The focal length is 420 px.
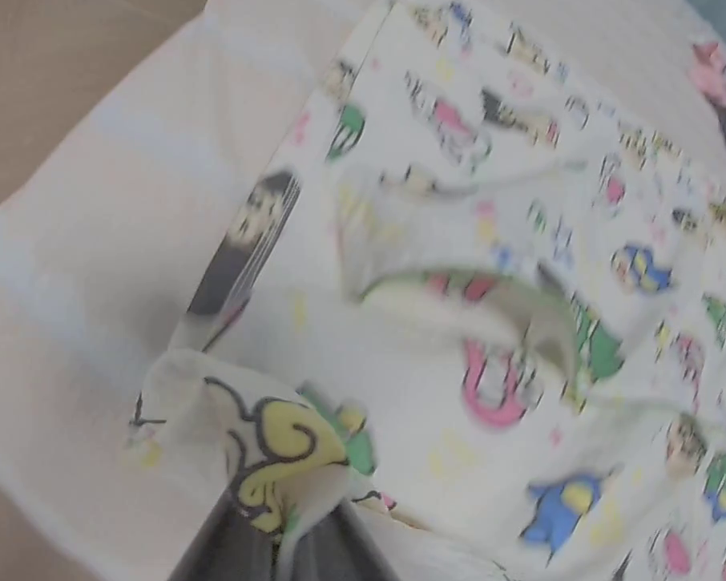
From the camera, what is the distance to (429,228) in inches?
7.09

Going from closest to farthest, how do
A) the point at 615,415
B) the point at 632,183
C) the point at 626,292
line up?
the point at 615,415 < the point at 626,292 < the point at 632,183

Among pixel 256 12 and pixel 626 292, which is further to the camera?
pixel 626 292

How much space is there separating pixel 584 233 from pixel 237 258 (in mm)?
188

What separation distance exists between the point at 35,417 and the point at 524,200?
237mm

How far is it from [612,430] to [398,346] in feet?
0.415

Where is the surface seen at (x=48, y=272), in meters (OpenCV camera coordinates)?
(-0.110, -0.005, 0.120)

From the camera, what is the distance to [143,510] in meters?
0.119

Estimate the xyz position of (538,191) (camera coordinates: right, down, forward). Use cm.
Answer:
(9.7, -5.2, 21.9)

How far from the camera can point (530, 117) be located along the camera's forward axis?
24.9 cm

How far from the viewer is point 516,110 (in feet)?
0.805

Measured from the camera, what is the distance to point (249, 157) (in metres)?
0.160

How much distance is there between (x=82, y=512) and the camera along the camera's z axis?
0.117 meters

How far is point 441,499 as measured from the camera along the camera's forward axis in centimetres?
14.3

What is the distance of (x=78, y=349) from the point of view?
0.384 feet

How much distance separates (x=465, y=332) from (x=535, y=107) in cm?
17.9

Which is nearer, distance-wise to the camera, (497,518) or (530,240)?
(497,518)

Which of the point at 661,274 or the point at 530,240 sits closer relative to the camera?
the point at 530,240

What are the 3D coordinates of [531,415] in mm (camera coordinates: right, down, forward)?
(72, 53, 171)

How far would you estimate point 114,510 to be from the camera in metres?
0.118

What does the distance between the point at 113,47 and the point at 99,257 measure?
0.748m

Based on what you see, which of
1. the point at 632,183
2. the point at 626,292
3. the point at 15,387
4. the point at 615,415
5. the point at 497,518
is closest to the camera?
the point at 15,387

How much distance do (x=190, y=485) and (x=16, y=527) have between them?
19.47 inches
